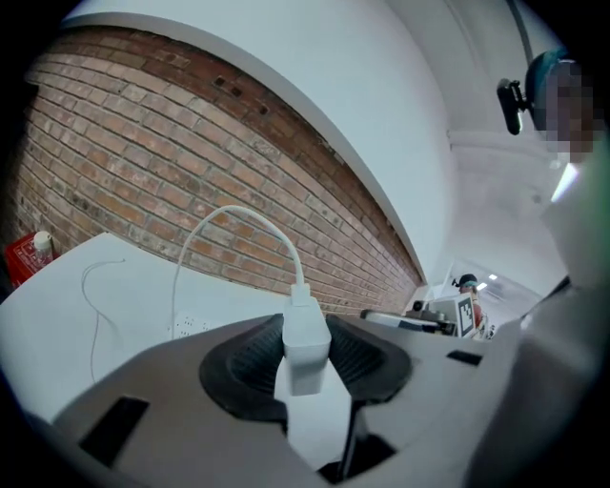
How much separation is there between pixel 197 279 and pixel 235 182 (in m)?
0.361

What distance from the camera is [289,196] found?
0.553 meters

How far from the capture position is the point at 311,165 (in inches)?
21.74

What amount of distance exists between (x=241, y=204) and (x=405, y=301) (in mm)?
2656

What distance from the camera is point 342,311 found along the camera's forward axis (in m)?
1.029

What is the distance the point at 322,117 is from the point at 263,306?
2.332ft

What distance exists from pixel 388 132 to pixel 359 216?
1.512 feet

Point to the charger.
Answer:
[308, 358]

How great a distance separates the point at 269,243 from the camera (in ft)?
1.884

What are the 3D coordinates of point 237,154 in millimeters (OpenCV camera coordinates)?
(-228, -301, 414)

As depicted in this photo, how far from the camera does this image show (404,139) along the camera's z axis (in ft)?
1.903

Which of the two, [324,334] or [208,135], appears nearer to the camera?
[324,334]

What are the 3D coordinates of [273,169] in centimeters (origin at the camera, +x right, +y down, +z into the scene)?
(-11.9, -27.5, 48.8)

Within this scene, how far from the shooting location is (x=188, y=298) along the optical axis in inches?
12.84

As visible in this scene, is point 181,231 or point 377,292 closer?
point 181,231

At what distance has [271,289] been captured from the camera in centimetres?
64.8

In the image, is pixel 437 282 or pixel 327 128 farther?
pixel 437 282

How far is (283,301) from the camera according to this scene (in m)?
0.637
